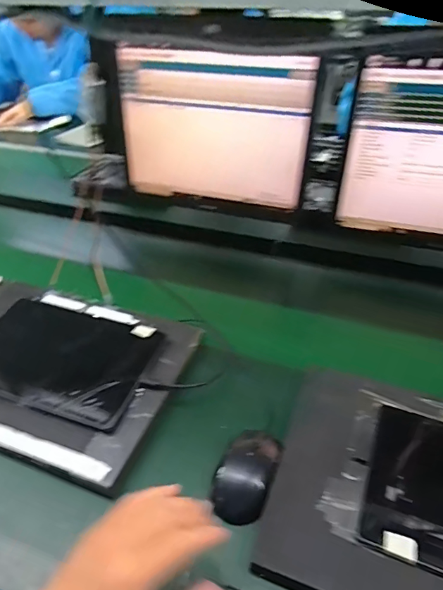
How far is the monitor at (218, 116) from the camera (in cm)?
80.3
